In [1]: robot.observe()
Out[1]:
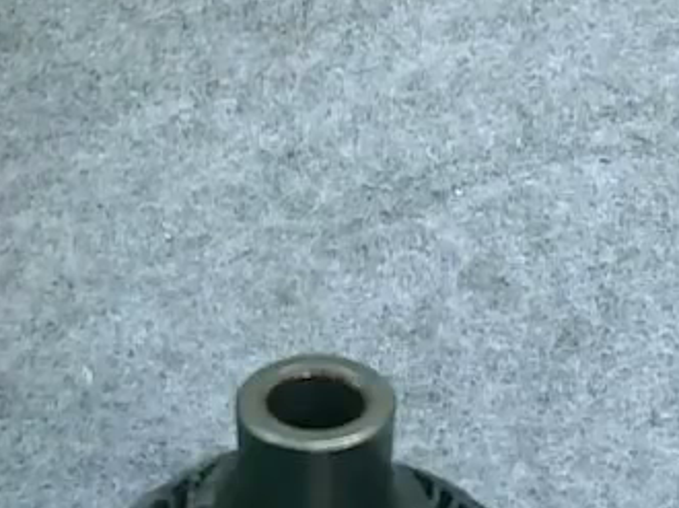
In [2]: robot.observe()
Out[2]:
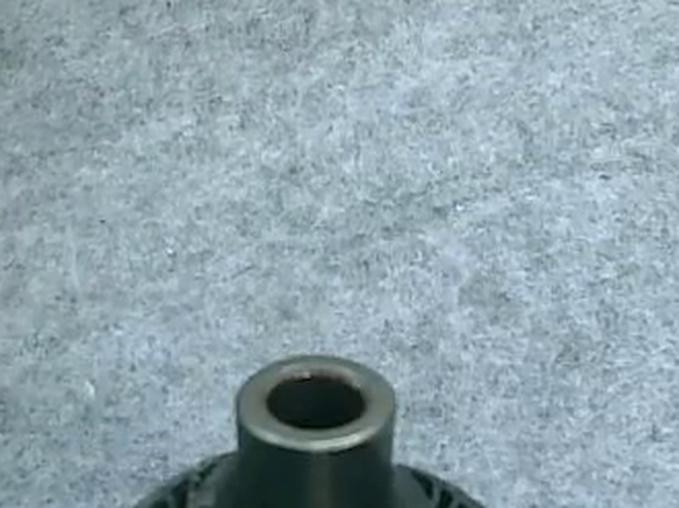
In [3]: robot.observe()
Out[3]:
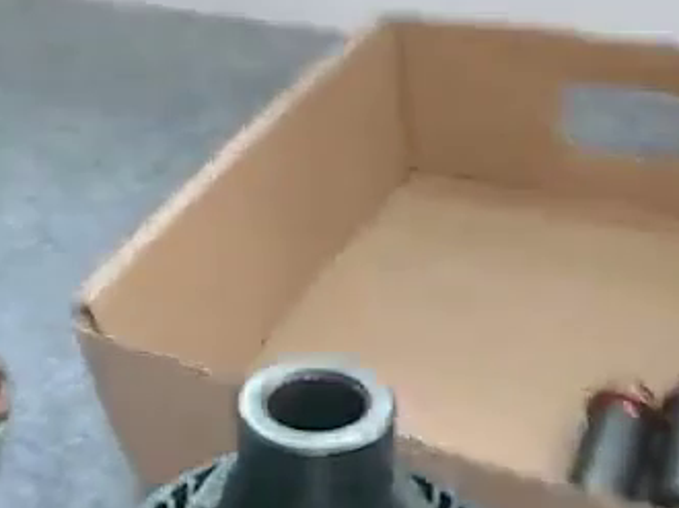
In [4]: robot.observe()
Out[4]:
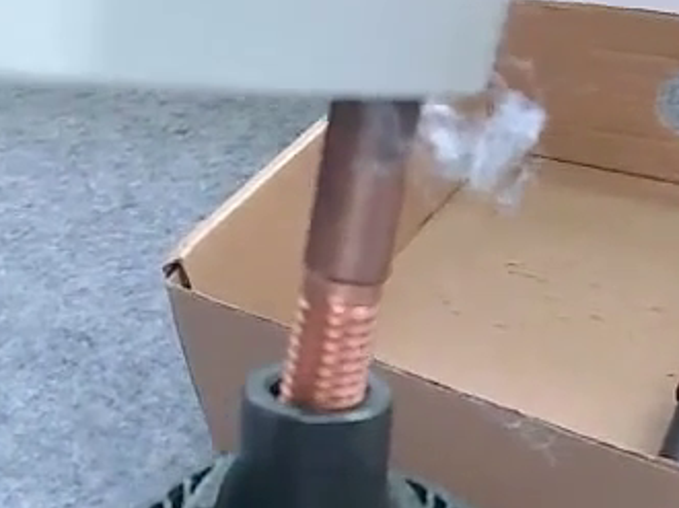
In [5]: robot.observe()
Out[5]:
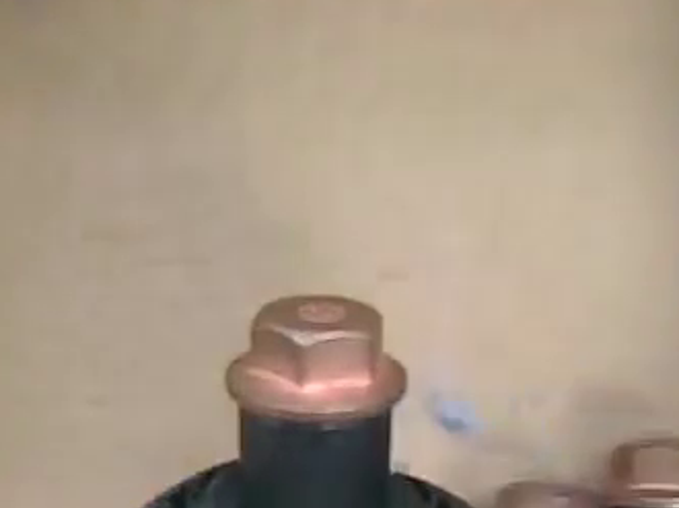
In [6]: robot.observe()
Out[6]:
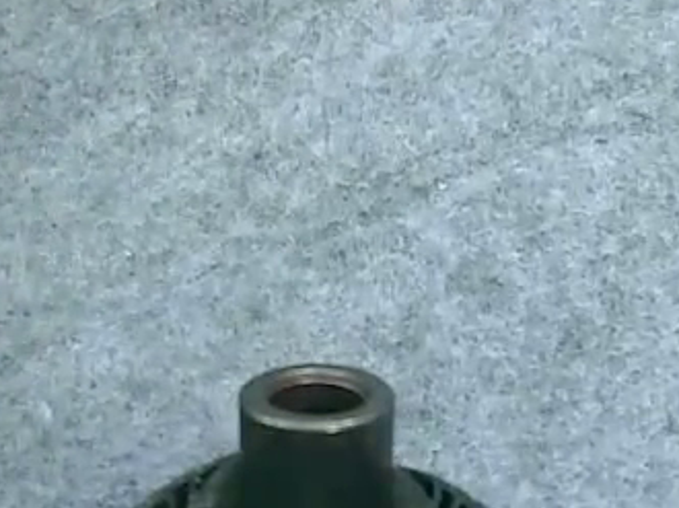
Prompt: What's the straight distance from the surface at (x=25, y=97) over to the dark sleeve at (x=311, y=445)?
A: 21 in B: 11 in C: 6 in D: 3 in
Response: C

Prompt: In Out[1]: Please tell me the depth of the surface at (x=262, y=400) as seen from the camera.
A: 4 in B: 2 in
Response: A

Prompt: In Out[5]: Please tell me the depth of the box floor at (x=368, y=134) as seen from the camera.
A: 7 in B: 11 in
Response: A

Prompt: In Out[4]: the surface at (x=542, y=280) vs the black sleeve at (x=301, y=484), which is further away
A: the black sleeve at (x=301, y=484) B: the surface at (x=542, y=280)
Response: B

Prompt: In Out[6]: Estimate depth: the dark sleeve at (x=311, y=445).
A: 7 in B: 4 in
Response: B

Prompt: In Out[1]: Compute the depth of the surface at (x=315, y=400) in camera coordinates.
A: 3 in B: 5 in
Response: B

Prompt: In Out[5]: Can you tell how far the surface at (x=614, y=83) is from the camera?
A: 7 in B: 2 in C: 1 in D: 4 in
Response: A

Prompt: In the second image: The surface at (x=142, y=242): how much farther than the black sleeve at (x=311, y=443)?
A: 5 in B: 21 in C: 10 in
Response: A

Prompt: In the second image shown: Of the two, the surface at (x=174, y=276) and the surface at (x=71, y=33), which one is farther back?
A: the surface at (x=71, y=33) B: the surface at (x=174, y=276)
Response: A

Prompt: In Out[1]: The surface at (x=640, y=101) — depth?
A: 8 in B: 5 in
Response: A

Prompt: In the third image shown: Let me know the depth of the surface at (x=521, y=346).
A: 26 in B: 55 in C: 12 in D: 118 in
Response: C

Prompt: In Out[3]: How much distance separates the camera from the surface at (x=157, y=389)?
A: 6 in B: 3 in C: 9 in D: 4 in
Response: C

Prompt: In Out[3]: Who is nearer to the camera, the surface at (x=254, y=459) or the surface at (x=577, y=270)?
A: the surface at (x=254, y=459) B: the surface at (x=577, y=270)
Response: A

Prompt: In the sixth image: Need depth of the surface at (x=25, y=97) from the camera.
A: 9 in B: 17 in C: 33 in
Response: A

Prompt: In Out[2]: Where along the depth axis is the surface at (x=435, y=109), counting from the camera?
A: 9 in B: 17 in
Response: A

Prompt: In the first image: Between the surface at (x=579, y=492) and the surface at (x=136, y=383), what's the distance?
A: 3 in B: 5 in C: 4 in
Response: C

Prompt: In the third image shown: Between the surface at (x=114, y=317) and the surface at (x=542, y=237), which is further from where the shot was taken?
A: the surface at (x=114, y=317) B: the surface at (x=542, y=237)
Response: B

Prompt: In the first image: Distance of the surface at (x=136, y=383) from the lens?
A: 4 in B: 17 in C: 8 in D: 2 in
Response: C

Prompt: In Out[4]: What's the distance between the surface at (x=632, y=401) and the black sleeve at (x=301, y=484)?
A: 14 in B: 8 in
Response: B

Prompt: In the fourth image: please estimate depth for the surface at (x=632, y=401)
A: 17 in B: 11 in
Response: B

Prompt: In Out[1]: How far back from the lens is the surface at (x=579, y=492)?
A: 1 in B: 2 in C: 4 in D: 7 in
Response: D

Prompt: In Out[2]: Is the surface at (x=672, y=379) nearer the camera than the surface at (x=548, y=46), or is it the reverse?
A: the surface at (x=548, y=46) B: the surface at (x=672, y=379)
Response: B

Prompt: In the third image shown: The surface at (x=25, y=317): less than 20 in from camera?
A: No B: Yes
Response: B

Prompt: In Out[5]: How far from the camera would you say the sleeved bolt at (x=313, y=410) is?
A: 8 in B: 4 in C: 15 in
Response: B

